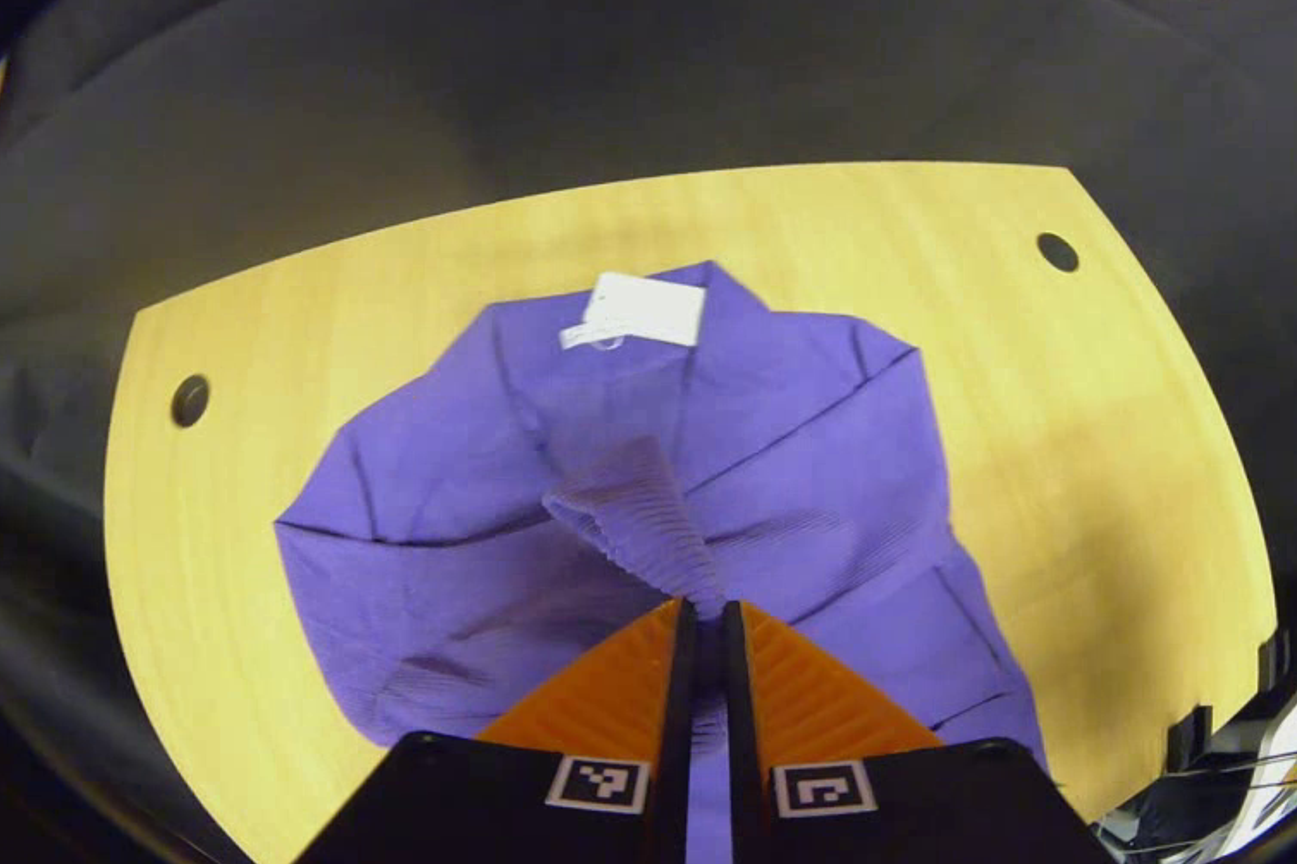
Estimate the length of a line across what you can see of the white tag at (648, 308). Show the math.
Actual size ≈ 7.8 cm
Edge pixels: (586, 310), (703, 307)
Size in pixels = √((703 − 586)² + (310 − 307)²) = 117 px
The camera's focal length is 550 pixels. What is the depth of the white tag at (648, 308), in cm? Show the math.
Depth = focal length × actual size / size in pixels = 550 × 7.8 / 117 = 36.7 cm
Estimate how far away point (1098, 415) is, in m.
0.35
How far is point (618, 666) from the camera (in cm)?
10.4
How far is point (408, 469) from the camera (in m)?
0.30
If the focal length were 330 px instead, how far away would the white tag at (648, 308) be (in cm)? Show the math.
Depth = focal length × actual size / size in pixels = 330 × 7.8 / 117 = 22.0 cm
